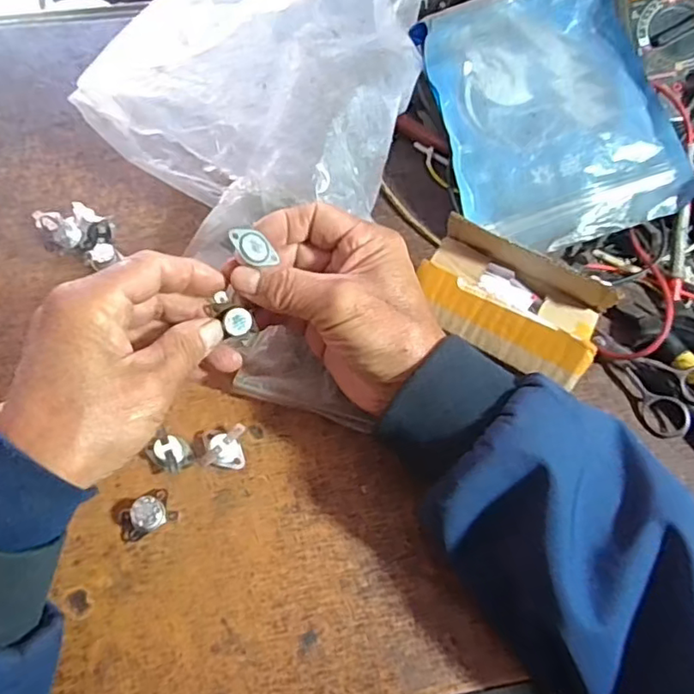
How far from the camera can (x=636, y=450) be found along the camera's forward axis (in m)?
0.290

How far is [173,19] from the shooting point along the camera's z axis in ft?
1.375

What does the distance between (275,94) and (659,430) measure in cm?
32.4

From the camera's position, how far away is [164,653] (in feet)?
1.006

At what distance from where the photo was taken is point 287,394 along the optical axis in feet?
1.195

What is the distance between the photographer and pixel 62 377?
258 mm

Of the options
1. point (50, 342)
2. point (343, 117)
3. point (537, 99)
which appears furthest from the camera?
point (537, 99)

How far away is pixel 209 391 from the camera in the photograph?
37.8 cm

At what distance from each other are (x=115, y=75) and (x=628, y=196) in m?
0.373

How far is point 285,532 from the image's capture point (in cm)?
33.8

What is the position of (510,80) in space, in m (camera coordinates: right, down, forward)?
(0.124, -0.203, 0.443)

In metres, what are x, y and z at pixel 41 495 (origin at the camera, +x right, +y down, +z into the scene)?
(-0.128, 0.062, 0.248)

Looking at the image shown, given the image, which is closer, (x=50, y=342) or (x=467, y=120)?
(x=50, y=342)

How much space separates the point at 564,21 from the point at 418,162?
0.480 ft

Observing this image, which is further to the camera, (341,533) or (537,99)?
(537,99)

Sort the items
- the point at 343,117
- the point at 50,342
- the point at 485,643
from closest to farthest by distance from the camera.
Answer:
the point at 50,342, the point at 485,643, the point at 343,117

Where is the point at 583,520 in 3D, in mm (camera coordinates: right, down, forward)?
(108, 79, 272)

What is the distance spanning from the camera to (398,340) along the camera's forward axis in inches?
11.72

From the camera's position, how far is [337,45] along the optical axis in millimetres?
398

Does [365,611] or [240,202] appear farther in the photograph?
[240,202]

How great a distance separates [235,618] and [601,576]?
184 millimetres

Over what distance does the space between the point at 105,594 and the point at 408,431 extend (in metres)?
0.185

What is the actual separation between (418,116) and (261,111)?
188 millimetres
